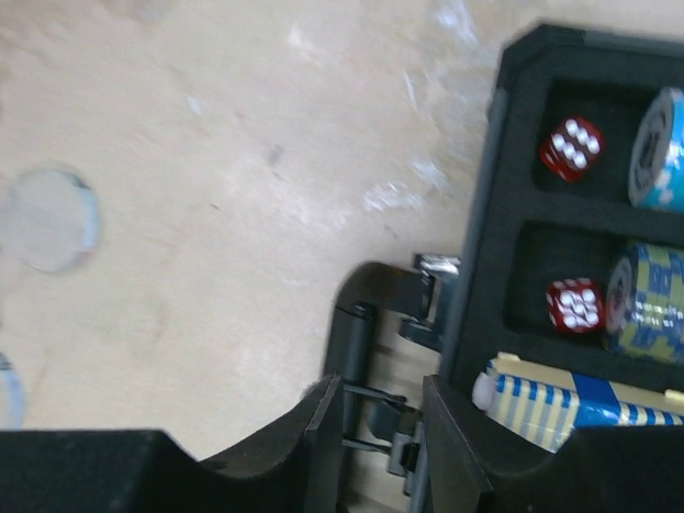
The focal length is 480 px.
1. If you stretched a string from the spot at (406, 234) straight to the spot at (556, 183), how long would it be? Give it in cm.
I get 7.5 centimeters.
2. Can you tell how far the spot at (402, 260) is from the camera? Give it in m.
About 0.231 meters.
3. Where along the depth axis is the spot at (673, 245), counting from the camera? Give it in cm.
It's about 15.2 centimeters away.
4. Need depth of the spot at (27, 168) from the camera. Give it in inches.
About 11.4 inches.
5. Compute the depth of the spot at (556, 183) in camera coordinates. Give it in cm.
Looks like 17.9 centimeters.
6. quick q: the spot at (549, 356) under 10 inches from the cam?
Yes.
